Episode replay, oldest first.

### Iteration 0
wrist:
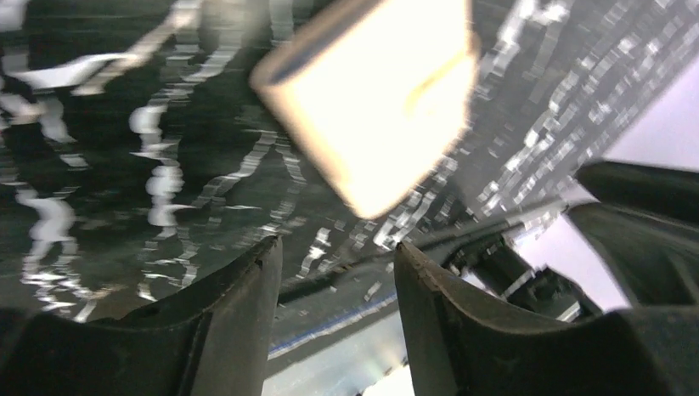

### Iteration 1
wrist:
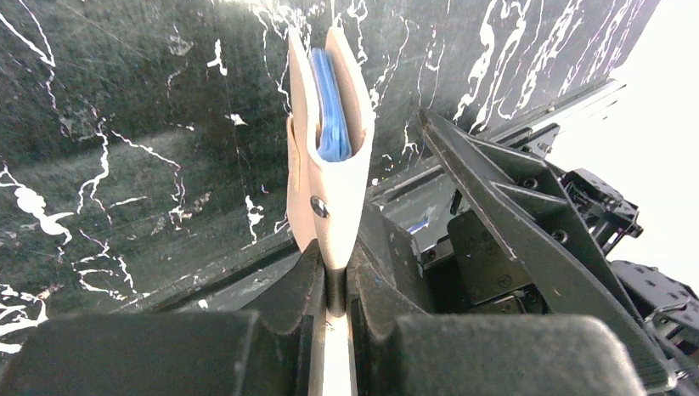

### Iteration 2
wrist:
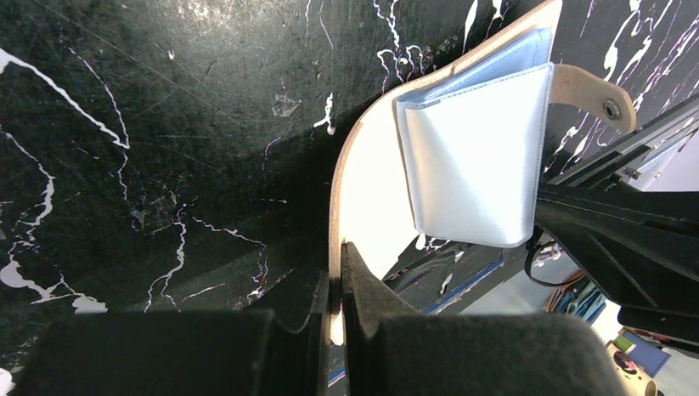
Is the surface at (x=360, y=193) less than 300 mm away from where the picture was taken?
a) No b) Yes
b

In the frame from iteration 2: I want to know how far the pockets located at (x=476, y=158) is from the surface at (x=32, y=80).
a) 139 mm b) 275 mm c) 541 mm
a

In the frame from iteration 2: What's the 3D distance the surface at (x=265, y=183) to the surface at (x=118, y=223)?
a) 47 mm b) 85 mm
a

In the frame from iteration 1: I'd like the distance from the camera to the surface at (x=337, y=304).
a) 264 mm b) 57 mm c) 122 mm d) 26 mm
c

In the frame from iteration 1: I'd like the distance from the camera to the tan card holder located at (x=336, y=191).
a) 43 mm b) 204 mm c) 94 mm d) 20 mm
c

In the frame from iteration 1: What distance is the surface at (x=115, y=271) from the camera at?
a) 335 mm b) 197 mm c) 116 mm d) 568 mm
b

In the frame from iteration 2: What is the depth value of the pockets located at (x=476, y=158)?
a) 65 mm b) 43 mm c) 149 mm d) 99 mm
c

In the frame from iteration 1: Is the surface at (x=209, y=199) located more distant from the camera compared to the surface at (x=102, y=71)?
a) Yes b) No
a

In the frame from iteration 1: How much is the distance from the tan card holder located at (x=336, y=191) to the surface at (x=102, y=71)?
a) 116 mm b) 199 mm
a

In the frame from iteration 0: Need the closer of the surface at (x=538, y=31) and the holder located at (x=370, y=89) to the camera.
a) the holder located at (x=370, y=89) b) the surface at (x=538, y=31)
a

